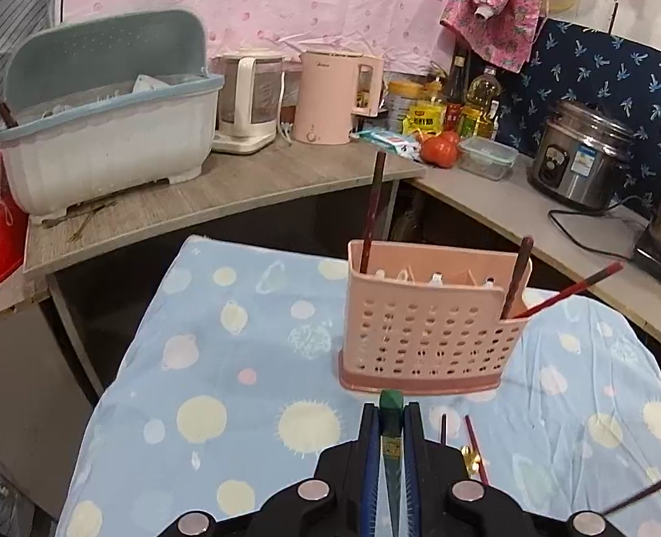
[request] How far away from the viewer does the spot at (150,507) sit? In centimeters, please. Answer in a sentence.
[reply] In camera coordinates, the spot at (150,507) has a depth of 27.1 centimeters.
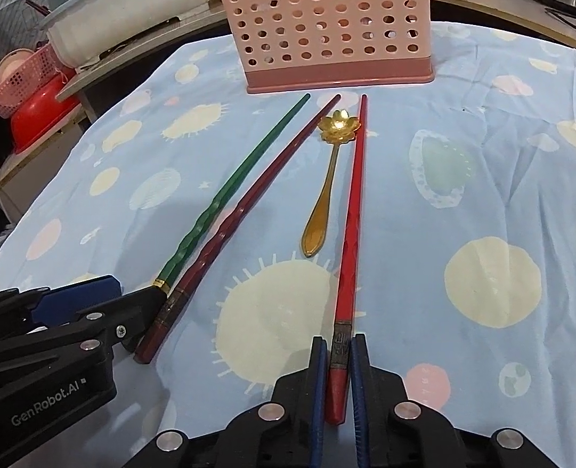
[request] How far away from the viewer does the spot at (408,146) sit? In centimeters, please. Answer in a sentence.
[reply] In camera coordinates, the spot at (408,146) has a depth of 19.8 centimeters.
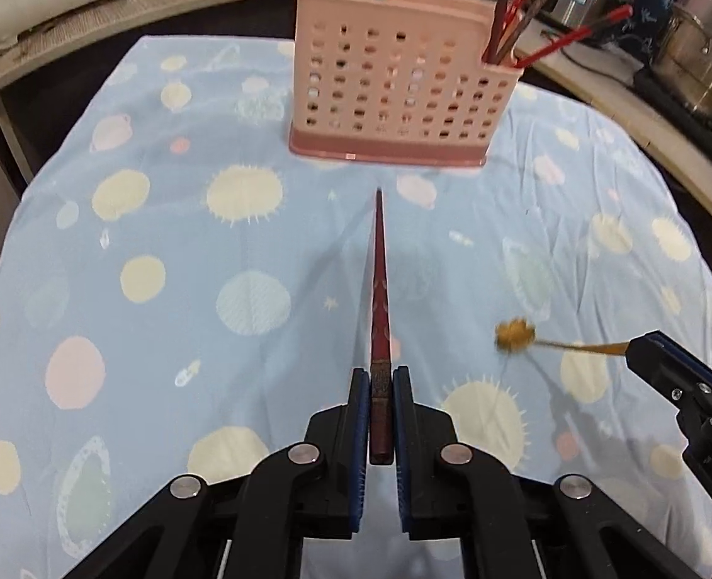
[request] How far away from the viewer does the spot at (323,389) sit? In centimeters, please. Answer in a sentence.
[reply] In camera coordinates, the spot at (323,389) has a depth of 21.7 centimeters.
